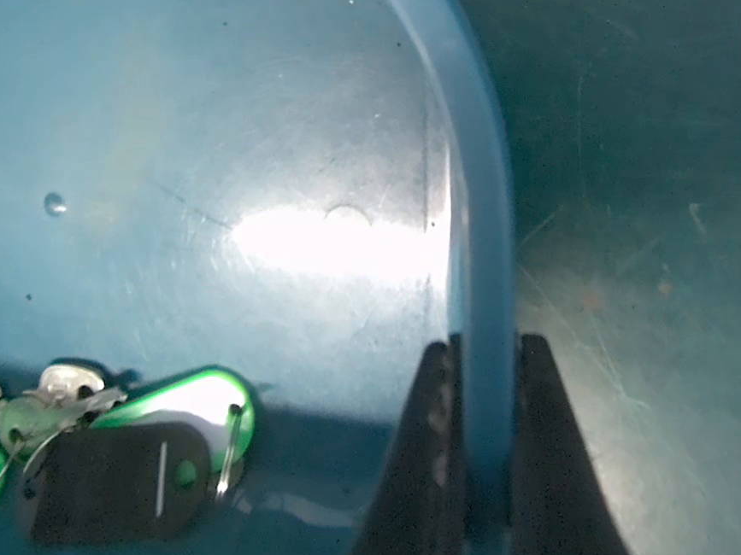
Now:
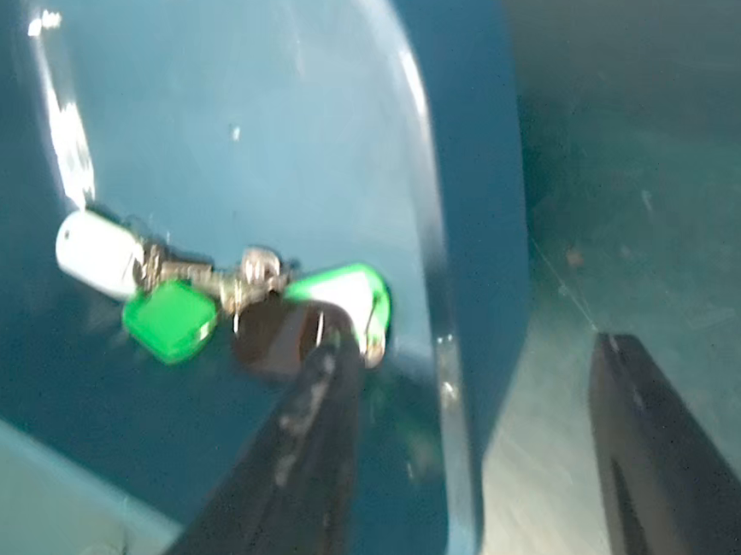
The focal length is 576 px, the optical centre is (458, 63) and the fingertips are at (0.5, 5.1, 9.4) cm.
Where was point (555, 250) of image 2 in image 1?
[562, 290]
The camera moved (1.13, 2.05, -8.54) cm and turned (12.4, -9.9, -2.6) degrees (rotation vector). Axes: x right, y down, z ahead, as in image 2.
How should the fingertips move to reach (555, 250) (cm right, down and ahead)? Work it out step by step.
Same point in image 1: (562, 290)
Lens distortion: small
Without the rotation = (562, 290) rotated by (-12.4, 9.9, 2.6) degrees = (674, 475)
Disparity in y = 475 - 250 = 225 px
Pixels from centre = 475 - 63 = 412 px
Depth = (focal length * move down - pixels from centre * move ahead) / disparity = (576 * 2.05 - 412 * (-8.54)) / 225 = (1180.8 - (-3518.48)) / 225 = 4699.28 / 225 = 20.9 cm
Right of the camera: about 3.5 cm
Down from the camera: about 6.4 cm
From the fingertips = (right, down, depth) - fingertips = (3.5, 6.4, 20.9) - (0.5, 5.1, 9.4) = (3.0, 1.3, 11.5) cm
Is that point where the fingertips would close? no
